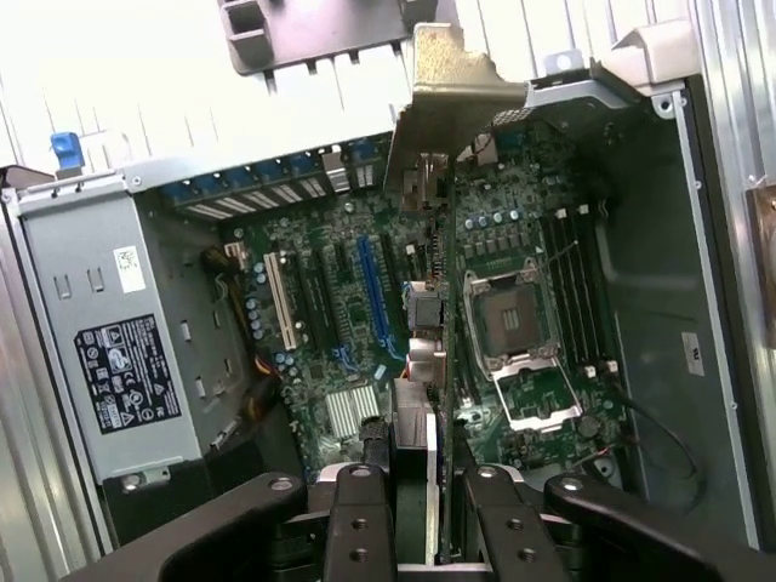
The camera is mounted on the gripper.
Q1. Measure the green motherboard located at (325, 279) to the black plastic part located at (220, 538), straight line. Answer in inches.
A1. 13.7

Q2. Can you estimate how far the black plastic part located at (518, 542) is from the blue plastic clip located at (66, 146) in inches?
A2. 12.4

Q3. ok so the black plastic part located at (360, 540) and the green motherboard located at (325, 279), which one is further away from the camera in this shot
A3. green motherboard

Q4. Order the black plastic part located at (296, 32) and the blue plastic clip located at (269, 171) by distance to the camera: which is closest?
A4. blue plastic clip

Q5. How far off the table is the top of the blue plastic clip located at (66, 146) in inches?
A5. 6.4

